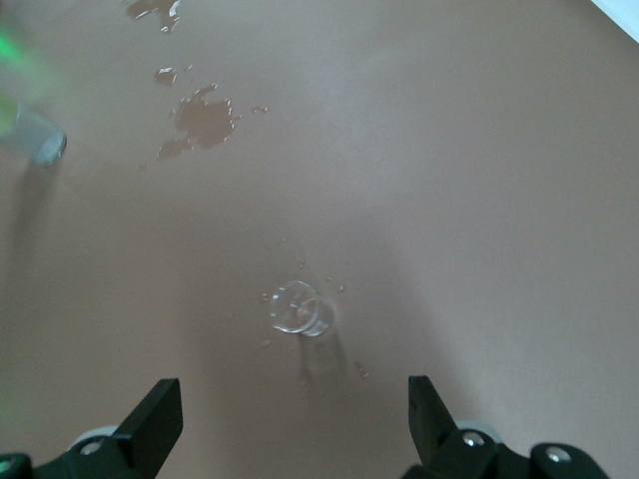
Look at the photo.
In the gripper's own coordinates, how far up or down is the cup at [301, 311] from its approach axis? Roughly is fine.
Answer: 5 centimetres down
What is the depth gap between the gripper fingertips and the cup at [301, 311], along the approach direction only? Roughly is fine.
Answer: About 28 centimetres
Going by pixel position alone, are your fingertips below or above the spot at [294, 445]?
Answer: Above
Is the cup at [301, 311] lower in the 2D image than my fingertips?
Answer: No
